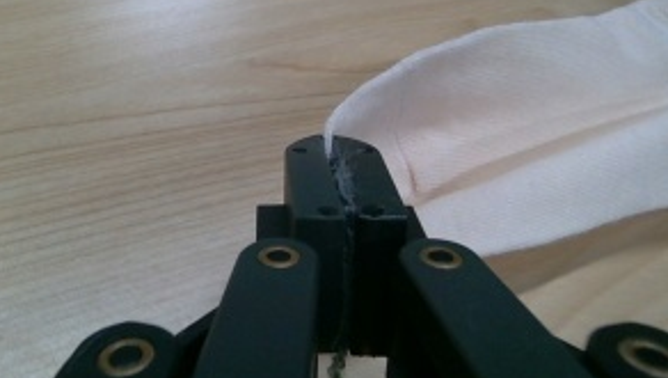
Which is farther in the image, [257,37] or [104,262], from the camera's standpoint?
[257,37]

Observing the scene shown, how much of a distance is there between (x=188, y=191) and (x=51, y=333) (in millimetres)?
49

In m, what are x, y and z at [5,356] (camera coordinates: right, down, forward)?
(-0.073, 0.037, 0.103)

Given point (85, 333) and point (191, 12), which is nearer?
point (85, 333)

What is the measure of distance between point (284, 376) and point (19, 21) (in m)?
0.150

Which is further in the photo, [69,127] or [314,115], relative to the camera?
[314,115]

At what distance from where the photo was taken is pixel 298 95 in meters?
0.162

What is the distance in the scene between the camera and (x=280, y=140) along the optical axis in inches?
5.96

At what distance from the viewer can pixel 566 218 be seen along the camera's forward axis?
0.503ft

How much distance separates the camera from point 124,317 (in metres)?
0.114

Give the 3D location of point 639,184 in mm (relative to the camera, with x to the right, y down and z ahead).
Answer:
(96, -2, 168)

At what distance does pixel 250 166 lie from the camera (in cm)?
14.4

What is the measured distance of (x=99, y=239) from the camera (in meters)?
0.121

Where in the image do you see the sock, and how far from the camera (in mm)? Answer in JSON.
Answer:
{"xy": [573, 138], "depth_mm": 170}

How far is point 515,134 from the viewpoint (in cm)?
16.4

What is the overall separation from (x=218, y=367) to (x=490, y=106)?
13.0cm

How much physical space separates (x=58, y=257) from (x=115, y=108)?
48mm

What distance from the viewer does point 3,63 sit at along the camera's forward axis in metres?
0.137
